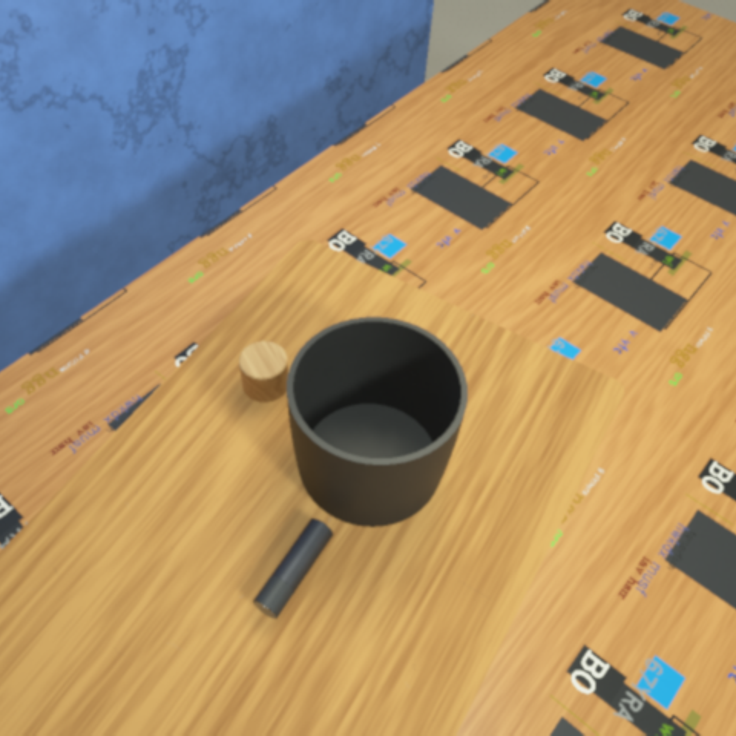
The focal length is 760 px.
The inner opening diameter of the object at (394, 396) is 0.104 metres.
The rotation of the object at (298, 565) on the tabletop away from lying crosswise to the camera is 59°.
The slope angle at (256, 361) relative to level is 0°.
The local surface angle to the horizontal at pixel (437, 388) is 88°.
